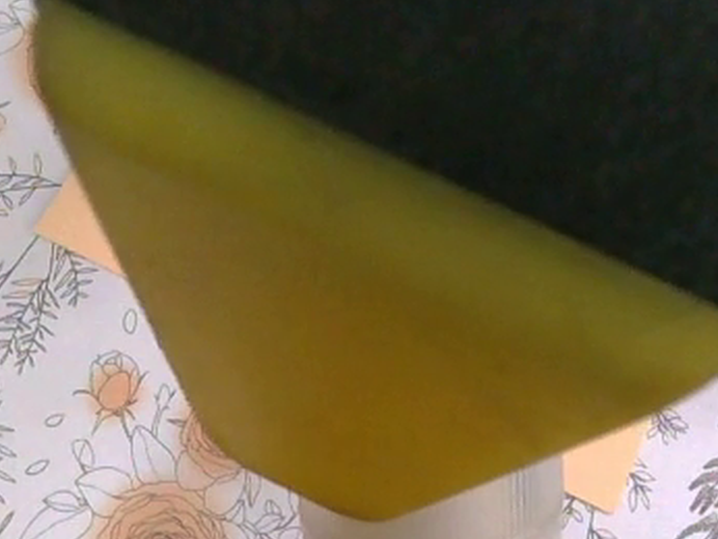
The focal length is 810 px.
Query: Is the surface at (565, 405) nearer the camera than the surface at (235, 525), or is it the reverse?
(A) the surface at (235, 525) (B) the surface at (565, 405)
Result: (B) the surface at (565, 405)
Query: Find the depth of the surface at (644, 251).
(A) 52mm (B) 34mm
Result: (B) 34mm
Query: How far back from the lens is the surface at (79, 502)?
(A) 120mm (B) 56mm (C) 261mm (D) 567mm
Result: (C) 261mm
